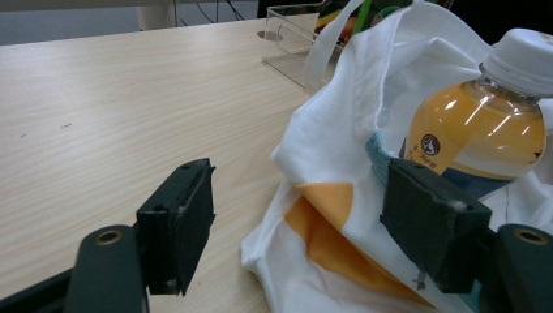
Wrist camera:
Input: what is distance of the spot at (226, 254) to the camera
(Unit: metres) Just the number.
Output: 0.204
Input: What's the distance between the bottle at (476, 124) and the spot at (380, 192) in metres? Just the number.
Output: 0.060
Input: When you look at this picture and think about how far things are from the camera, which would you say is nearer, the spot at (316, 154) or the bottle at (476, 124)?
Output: bottle at (476, 124)
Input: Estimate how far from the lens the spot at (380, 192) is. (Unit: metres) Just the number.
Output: 0.166
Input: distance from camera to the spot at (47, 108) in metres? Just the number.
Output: 0.286
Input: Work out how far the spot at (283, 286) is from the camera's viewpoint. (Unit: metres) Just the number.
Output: 0.173
